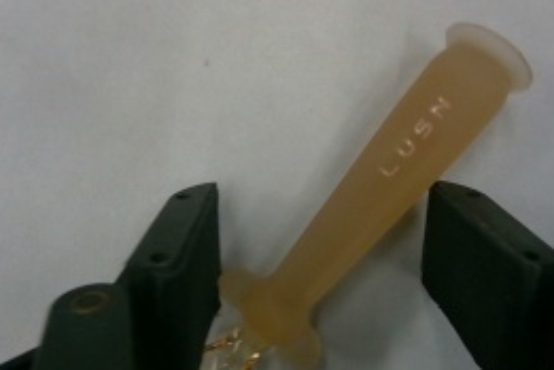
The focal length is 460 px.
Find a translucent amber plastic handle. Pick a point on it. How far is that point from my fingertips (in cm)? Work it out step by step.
Where the fingertips would meet: pixel (325, 216), depth: about 11.4 cm
Translucent amber plastic handle: pixel (451, 105), depth: about 9.3 cm
Ahead = object depth - fingertip depth = 9.3 - 11.4 = -2.1 cm
Right of the fingertips: about 2.4 cm
Down from the fingertips: about -2.4 cm
Total distance = sqrt(ahead^2 + right^2 + down^2) = sqrt((-2.1)^2 + 2.4^2 + (-2.4)^2) = 4.0 cm
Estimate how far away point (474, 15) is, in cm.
11.1
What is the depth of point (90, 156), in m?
0.11
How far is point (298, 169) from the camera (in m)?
0.11
